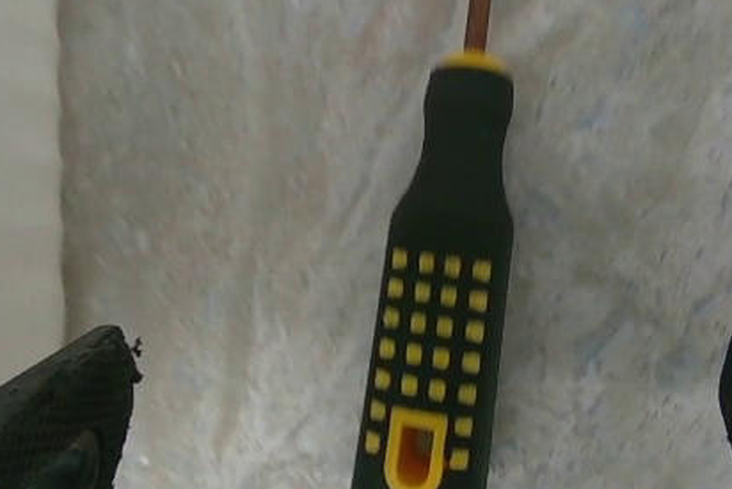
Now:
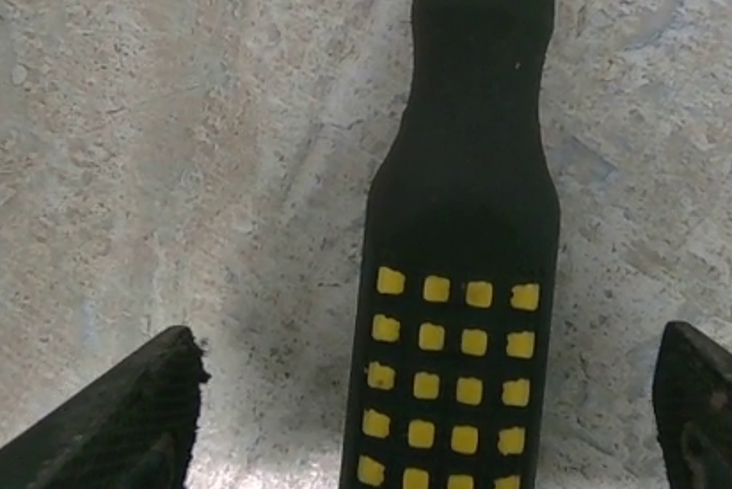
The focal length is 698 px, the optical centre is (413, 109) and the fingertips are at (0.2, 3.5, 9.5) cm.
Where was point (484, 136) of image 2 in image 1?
[461, 175]
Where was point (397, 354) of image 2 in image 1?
[401, 305]
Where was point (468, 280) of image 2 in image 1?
[445, 257]
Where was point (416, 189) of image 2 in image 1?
[418, 205]
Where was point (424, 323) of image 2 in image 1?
[418, 284]
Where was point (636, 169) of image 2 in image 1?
[577, 213]
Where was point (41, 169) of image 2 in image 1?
[189, 205]
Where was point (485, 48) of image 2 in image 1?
[465, 124]
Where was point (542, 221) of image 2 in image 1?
[496, 224]
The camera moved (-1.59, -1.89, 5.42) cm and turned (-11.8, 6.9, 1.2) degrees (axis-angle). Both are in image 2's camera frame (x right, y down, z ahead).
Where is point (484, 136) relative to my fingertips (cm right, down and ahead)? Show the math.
Match in image 1: (461, 175)
Lens distortion: small
Corrected for the turn = (461, 175) rotated by (11.8, -6.9, -1.2) degrees = (376, 30)
Parallax in x = 376 − 484 = -108 px
Pixels from centre = 376 − 413 = -37 px
Depth = (focal length × move right − pixels from centre × move ahead) ÷ parallax = (698 × (-1.59) − (-37) × 5.42) ÷ (-108) = (-1109.82 − (-200.54)) ÷ (-108) = -909.28 ÷ (-108) = 8.4 cm
Right of the camera = (x − centre x) × depth ÷ focal length = (484 − 413) × 8.4 ÷ 698 = 0.9 cm
Down from the camera = (y − centre y) × depth ÷ focal length = (136 − 109) × 8.4 ÷ 698 = 0.3 cm
From the fingertips = (right, down, depth) − fingertips = (0.9, 0.3, 8.4) − (0.2, 3.5, 9.5) = (0.7, -3.2, -1.1) cm
Would the fingertips close on that exact spot? no
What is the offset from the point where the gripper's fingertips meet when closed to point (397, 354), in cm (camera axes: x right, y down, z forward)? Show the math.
Match in image 1: (401, 305)
Lens distortion: small
Corrected for the turn = (401, 305) rotated by (11.8, -6.9, -1.2) degrees = (321, 158)
Parallax in y = 158 − 354 = -196 px
Pixels from centre = 158 − 109 = 49 px
Depth = (focal length × move down − pixels from centre × move ahead) ÷ parallax = (698 × (-1.89) − 49 × 5.42) ÷ (-196) = (-1319.22 − 265.58) ÷ (-196) = -1584.8 ÷ (-196) = 8.1 cm
Right of the camera = (x − centre x) × depth ÷ focal length = (397 − 413) × 8.1 ÷ 698 = -0.2 cm
Down from the camera = (y − centre y) × depth ÷ focal length = (354 − 109) × 8.1 ÷ 698 = 2.8 cm
From the fingertips = (right, down, depth) − fingertips = (-0.2, 2.8, 8.1) − (0.2, 3.5, 9.5) = (-0.4, -0.7, -1.4) cm
Would the fingertips close on that exact spot? maybe
